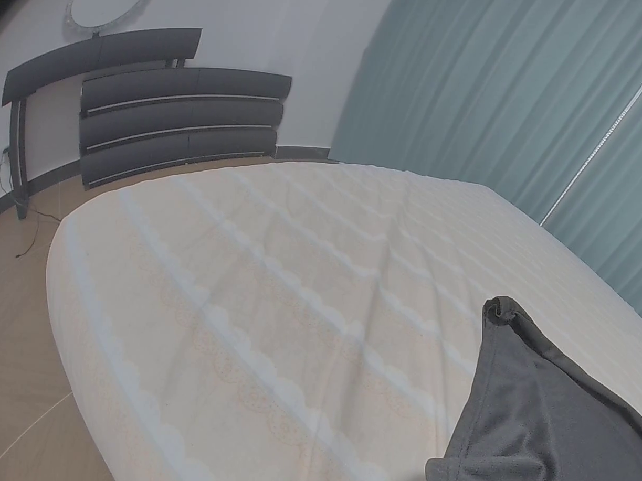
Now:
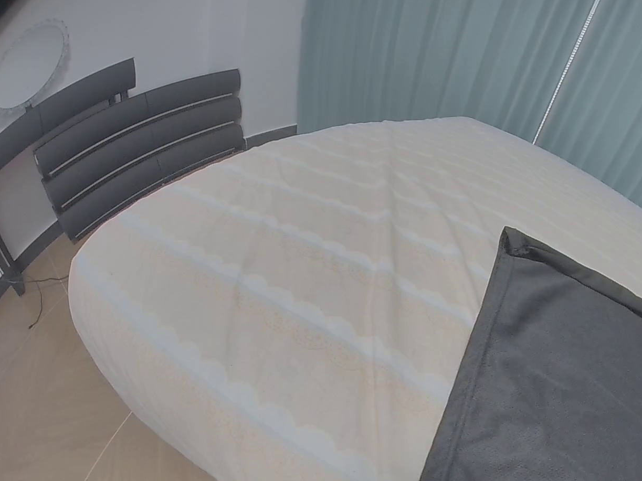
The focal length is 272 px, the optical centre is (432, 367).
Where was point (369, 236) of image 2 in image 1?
[350, 293]
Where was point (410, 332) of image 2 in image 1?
[362, 414]
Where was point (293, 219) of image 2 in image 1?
[279, 254]
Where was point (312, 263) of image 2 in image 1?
[282, 310]
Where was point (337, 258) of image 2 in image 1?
[310, 311]
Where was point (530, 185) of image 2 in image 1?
[528, 268]
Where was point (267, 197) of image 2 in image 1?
[263, 222]
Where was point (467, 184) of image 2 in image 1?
[467, 256]
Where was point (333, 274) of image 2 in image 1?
[300, 328]
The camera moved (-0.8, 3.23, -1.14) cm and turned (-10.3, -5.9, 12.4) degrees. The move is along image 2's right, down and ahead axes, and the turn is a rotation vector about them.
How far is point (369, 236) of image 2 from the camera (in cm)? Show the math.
In image 1: (350, 293)
Lens distortion: too large to triangulate
Depth ≈ 25.3 cm
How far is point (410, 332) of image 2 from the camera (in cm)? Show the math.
In image 1: (362, 414)
Lens distortion: small
Without the rotation = (362, 414) rotated by (10.3, 5.9, -12.4) degrees = (398, 375)
Shift in y = 375 - 332 = 43 px
Pixels from centre = 375 - 367 = 8 px
Depth = (focal length * move down - pixels from centre * move ahead) / shift = (272 * 3.23 - 8 * (-1.14)) / 43 = (878.56 - (-9.12)) / 43 = 887.68 / 43 = 20.6 cm
